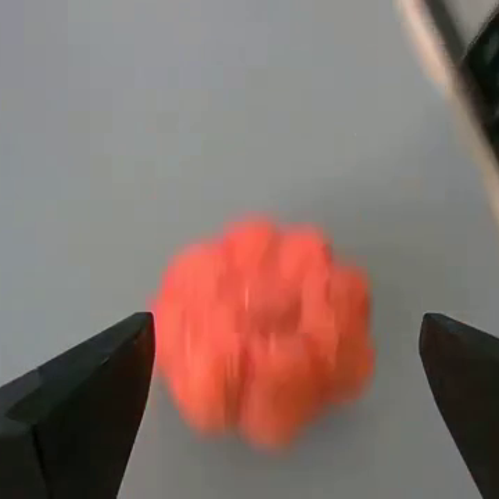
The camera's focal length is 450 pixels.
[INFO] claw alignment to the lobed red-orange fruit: left 0.6 centimetres, down 1.7 centimetres
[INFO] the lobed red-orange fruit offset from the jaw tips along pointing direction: 2.1 centimetres
